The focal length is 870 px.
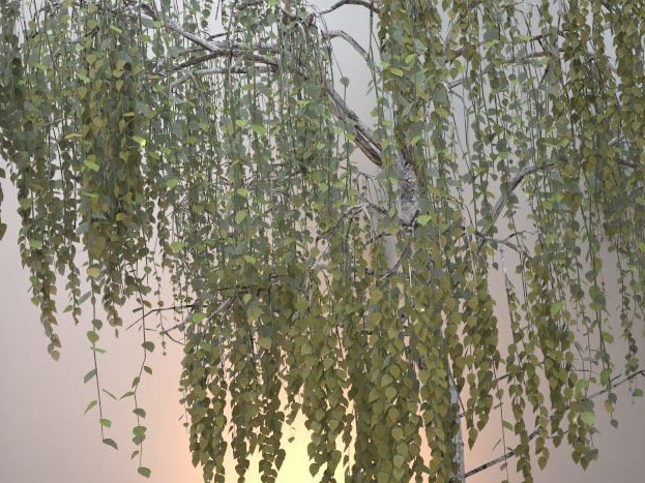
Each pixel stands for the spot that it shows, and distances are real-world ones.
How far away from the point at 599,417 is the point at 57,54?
6.39ft

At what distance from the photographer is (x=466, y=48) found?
1.93m

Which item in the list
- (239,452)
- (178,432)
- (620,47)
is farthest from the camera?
(178,432)

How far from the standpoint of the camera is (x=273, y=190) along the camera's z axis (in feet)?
9.10

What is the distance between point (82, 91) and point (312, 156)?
0.46m

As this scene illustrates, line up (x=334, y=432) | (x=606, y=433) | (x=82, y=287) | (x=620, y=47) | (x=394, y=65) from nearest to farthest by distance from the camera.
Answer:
(x=334, y=432), (x=394, y=65), (x=620, y=47), (x=606, y=433), (x=82, y=287)

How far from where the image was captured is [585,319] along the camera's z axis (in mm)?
2611

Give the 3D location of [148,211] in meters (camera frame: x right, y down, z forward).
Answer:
(-0.47, -0.08, 2.69)

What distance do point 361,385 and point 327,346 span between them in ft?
0.56

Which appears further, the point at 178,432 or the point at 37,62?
the point at 178,432

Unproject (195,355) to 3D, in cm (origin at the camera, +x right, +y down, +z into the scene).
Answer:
(-26, 25, 200)

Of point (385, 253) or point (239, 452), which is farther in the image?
point (385, 253)

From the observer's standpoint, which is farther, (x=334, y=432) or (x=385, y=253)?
(x=385, y=253)

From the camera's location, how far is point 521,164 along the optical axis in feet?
5.54

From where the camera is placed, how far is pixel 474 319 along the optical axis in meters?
1.51

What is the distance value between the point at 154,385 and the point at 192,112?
55.2 inches

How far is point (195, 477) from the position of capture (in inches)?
146

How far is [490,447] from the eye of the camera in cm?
307

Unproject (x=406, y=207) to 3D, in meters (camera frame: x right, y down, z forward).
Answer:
(0.24, -0.10, 2.65)

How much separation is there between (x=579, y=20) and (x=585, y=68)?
0.13 metres

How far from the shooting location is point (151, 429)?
3840 mm

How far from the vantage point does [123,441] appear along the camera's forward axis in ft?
12.8

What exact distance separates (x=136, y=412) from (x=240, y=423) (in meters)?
0.36
